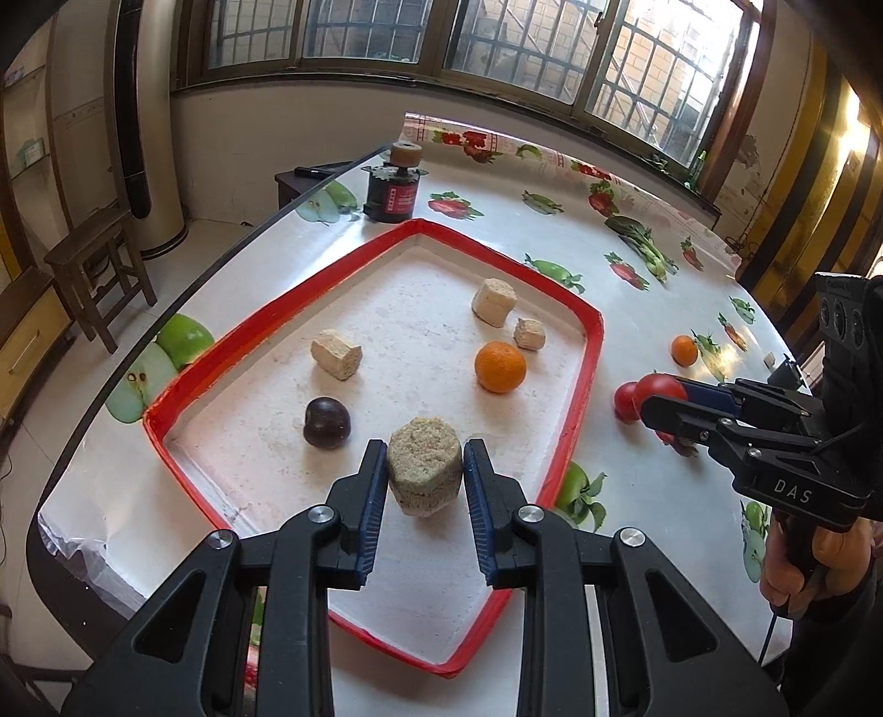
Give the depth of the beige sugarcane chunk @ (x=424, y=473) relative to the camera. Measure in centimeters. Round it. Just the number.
10
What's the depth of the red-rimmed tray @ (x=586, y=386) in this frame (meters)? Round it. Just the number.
0.22
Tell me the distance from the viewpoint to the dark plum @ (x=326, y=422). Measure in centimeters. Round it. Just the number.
17
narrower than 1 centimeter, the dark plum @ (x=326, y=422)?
Nope.
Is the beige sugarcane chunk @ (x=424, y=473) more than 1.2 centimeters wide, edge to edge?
Yep.
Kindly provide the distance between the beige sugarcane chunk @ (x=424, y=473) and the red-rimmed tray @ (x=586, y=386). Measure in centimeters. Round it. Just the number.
17
